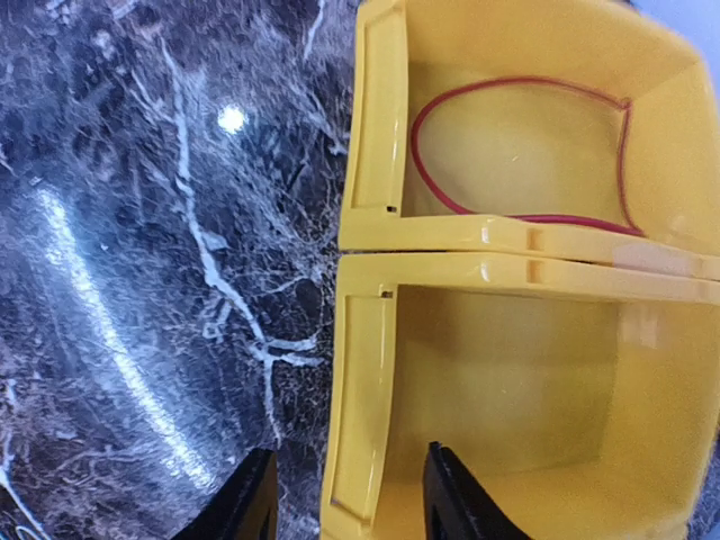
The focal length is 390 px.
Looking through the camera, the surface at (404, 428) is about 17.7 cm away.
The z-distance from the camera to the surface at (539, 303) is 18.3 cm.
The estimated depth of the surface at (178, 513) from the camera is 16.9 cm.
The actual distance between the surface at (144, 487) and the surface at (539, 303) is close to 23.4 cm.
From the lens, the surface at (326, 242) is about 18.0 cm away.
The surface at (419, 465) has a depth from the camera of 17.7 cm.
The surface at (452, 359) sits 17.9 cm from the camera.
The straight-line distance between the surface at (419, 465) and the surface at (452, 359) is 5.8 cm.
